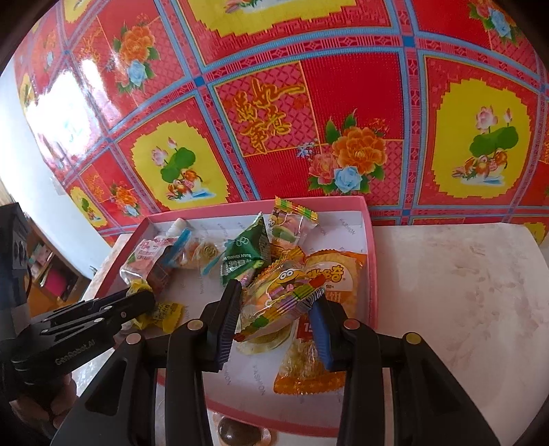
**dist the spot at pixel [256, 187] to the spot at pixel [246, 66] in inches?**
4.2

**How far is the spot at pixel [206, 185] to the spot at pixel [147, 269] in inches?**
4.0

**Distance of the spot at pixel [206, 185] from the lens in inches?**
7.9

